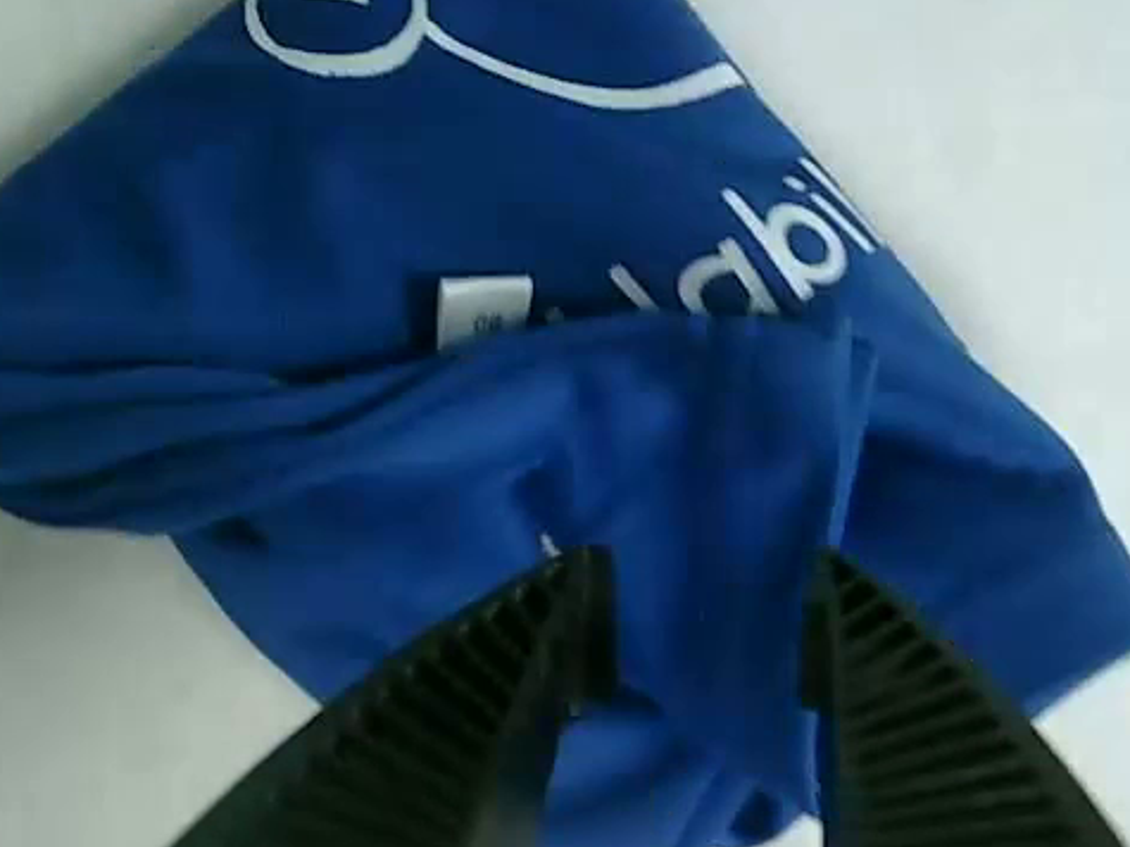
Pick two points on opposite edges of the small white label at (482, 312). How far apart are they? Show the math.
Actual size ~ 1.4 cm
Edges: (436, 312), (529, 312)
Apparent size = 529 - 436 = 93 px
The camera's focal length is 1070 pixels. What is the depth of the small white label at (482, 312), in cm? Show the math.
Distance from the camera = focal length * actual size / apparent size = 1070 * 1.4 / 93 = 16.1 cm
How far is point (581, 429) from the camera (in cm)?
15.8
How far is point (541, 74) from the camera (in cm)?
16.7
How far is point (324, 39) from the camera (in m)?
0.16
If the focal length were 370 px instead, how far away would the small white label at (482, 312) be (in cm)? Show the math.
Distance from the camera = focal length * actual size / apparent size = 370 * 1.4 / 93 = 5.6 cm
